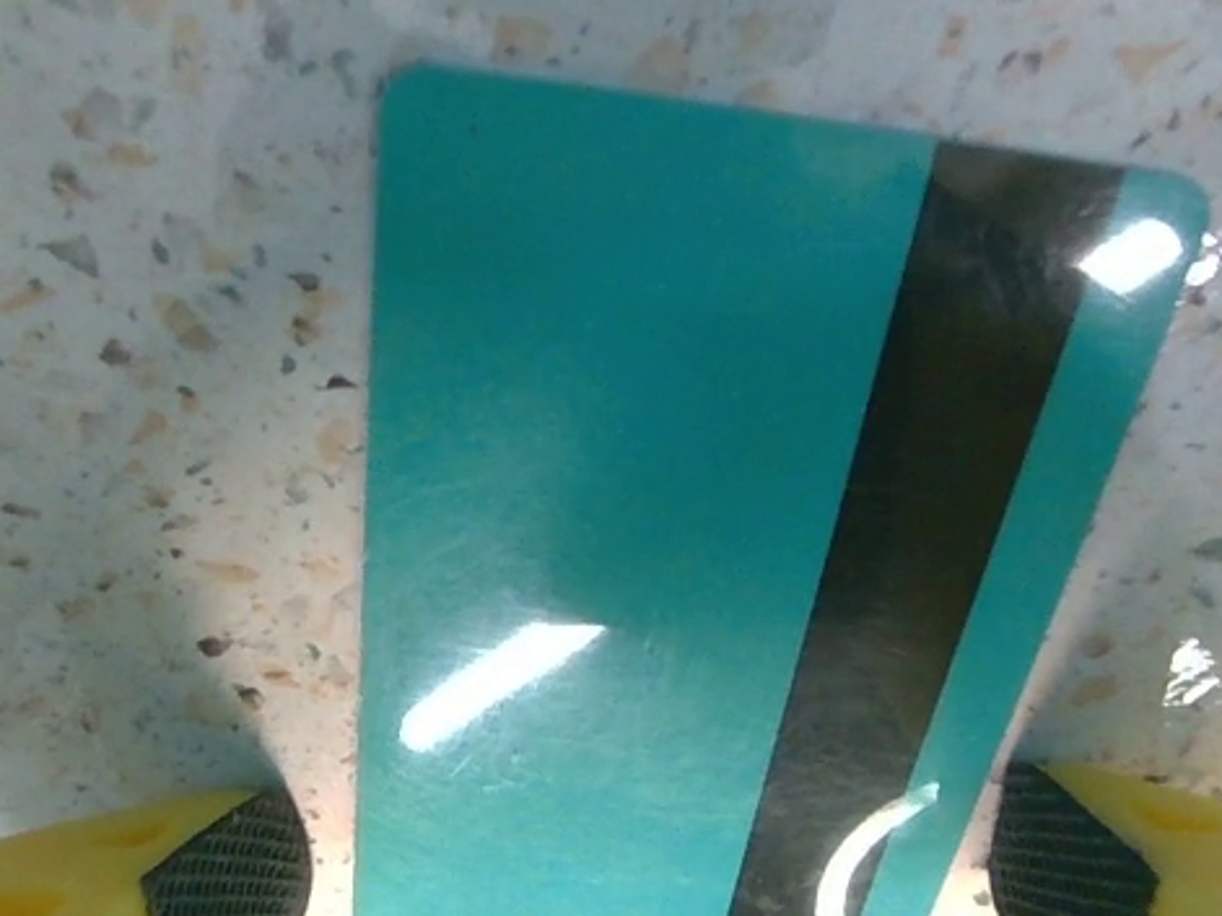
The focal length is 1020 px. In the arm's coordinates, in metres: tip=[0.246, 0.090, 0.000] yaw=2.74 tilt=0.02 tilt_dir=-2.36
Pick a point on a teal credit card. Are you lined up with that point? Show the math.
Teal credit card: at (753, 400)
Where the gripper would land: (636, 821)
Error right in the picture ≈ 0.009 m
Error up in the picture ≈ 0.043 m
Picture right, in the arm's axes = (cos(yaw), sin(yaw)) = (cos(2.74), sin(2.74)) = (-0.920, 0.391)
Picture up, in the arm's axes = (-sin(yaw), cos(yaw)) = (-0.391, -0.920)
Move = error right * picture right + error up * picture up = 0.009 * (-0.920, 0.391) + 0.043 * (-0.391, -0.920) = (-0.025, -0.036) m
Target = tip + move = (0.246, 0.090) + (-0.025, -0.036) = (0.221, 0.054) m
Distance to move = sqrt((-0.025)^2 + (-0.036)^2) = 0.044 m
Lined up (within 0.02 m)? 0.044 >= 0.02, so no
